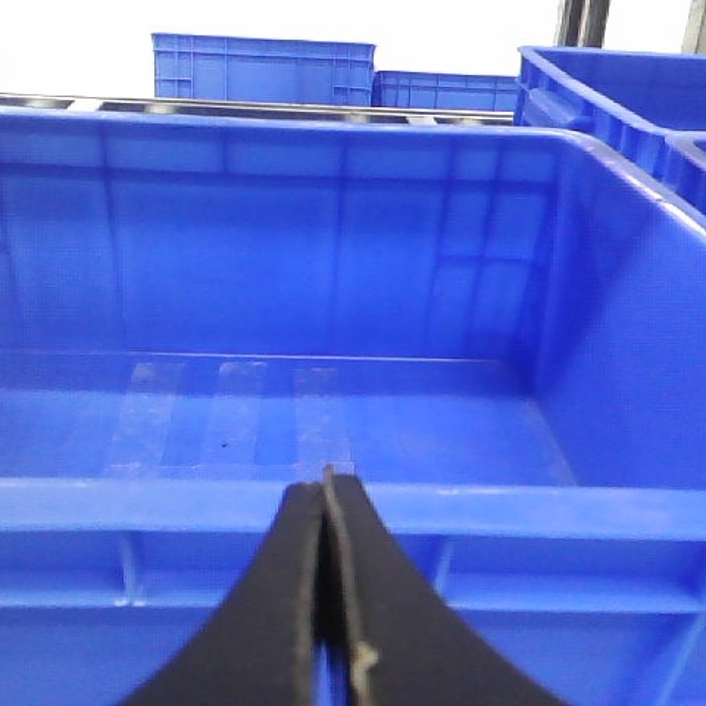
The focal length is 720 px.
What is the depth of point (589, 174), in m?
0.401
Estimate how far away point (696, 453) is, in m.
0.293
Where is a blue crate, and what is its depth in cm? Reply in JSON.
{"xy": [194, 66], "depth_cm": 141.5}
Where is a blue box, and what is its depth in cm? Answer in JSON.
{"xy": [124, 324], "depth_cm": 47.8}
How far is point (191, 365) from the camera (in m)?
0.482
